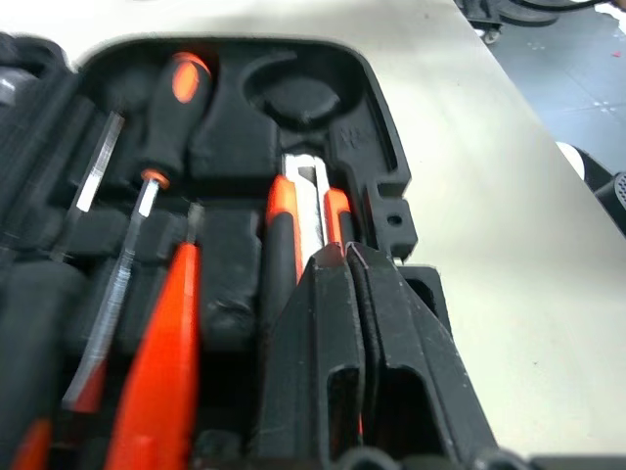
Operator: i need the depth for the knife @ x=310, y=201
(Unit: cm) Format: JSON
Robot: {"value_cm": 13.2}
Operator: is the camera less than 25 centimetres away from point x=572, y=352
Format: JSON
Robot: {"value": true}
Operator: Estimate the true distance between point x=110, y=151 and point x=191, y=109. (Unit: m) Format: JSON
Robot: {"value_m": 0.038}
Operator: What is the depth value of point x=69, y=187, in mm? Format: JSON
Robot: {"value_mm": 147}
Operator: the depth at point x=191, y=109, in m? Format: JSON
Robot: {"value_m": 0.169}
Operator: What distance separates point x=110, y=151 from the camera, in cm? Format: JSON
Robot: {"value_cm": 16.0}
